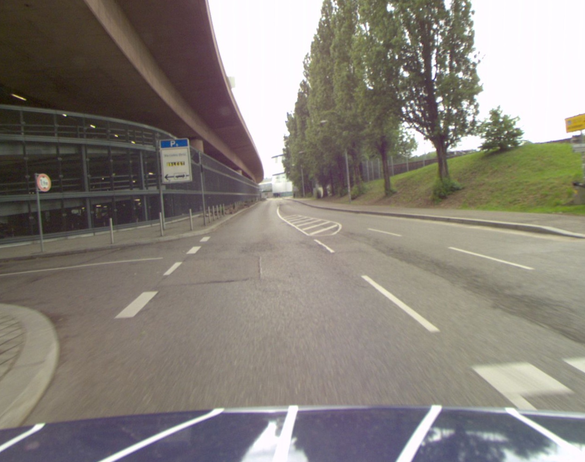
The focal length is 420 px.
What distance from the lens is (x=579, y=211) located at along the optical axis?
49.4 ft

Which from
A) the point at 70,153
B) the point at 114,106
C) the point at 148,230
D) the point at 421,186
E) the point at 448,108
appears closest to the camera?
the point at 70,153

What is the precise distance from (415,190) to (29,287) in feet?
91.1

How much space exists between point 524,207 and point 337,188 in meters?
47.7

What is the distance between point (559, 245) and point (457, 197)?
16.1 m

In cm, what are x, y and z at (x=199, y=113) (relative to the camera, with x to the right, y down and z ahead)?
(-1001, -1266, 4465)

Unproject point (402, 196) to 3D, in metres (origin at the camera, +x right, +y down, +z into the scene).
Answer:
(8.68, -2.76, 33.23)

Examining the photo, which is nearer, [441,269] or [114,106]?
[441,269]

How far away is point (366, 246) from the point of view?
11.1 m

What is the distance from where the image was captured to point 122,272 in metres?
10.0

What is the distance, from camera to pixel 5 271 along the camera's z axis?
12.1 meters

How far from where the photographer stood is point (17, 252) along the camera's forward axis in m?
16.1

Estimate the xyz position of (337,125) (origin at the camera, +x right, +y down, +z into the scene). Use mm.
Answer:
(3923, -9197, 35990)

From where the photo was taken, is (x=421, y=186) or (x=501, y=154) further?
(x=421, y=186)

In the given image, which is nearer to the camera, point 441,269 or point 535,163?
point 441,269

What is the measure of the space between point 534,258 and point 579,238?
320 centimetres

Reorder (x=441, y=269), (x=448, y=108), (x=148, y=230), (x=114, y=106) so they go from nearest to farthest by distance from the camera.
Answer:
1. (x=441, y=269)
2. (x=148, y=230)
3. (x=448, y=108)
4. (x=114, y=106)

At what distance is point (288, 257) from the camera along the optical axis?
10.8 meters

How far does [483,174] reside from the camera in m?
25.7

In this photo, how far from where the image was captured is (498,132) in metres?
28.2

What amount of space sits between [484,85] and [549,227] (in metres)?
14.8

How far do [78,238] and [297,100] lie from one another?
6200 centimetres

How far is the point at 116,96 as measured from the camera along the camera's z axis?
88.3 feet
